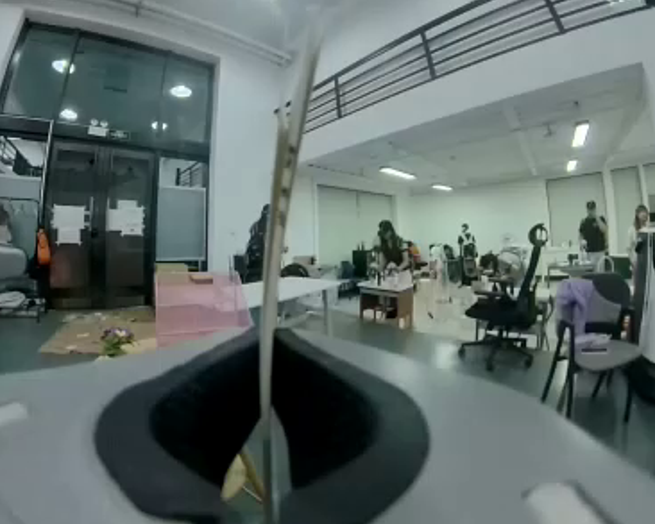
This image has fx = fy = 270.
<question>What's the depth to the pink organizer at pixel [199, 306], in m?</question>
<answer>approximately 0.71 m</answer>
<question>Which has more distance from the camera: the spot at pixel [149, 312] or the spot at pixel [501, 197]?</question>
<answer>the spot at pixel [501, 197]</answer>
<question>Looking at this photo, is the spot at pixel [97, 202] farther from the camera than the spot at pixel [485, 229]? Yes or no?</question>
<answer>no</answer>
